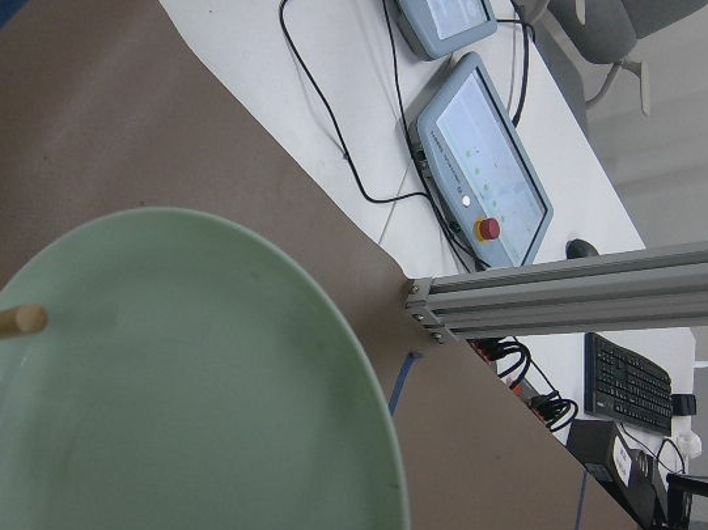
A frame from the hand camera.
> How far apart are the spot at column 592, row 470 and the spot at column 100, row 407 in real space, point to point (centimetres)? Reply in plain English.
The distance from the spot at column 592, row 470 to the spot at column 100, row 407 is 91.9 centimetres.
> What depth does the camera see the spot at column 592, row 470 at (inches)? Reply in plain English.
In camera coordinates, the spot at column 592, row 470 has a depth of 37.7 inches.
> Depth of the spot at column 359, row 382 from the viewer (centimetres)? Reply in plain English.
In this image, the depth of the spot at column 359, row 382 is roughly 17.3 centimetres.
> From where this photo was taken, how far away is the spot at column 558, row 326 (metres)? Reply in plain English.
The distance from the camera to the spot at column 558, row 326 is 0.495 metres.
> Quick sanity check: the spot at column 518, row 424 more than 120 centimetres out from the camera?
No.
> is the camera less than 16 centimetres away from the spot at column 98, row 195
No.
